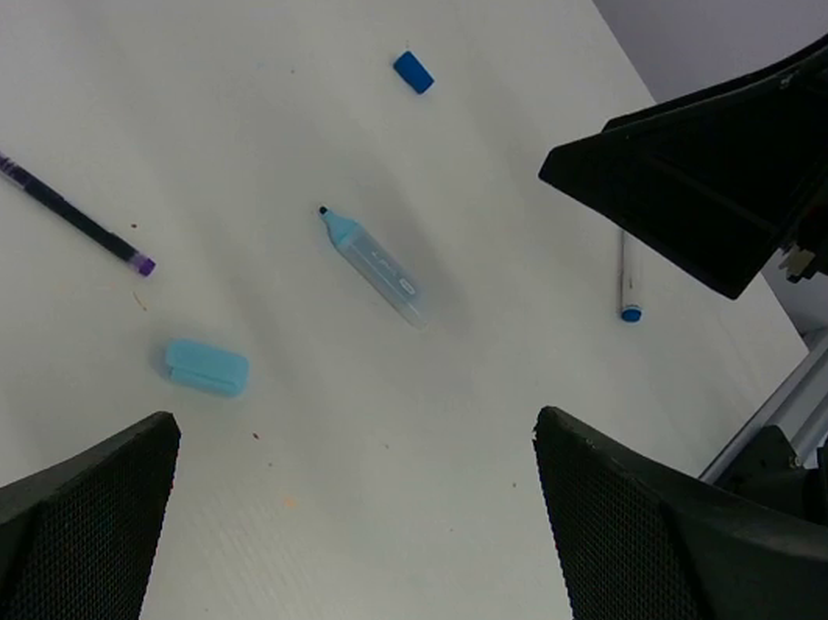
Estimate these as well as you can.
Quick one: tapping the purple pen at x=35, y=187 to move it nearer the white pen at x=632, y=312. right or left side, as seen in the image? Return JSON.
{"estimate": "left"}
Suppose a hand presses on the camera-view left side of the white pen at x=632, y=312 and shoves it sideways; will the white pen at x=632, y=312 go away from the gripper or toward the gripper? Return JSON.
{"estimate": "away from the gripper"}
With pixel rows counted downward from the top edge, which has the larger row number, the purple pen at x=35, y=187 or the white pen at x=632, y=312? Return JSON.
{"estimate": "the white pen"}
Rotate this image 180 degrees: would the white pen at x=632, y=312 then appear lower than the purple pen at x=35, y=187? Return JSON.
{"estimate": "no"}
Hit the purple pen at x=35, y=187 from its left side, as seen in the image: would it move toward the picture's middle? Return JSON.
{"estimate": "yes"}
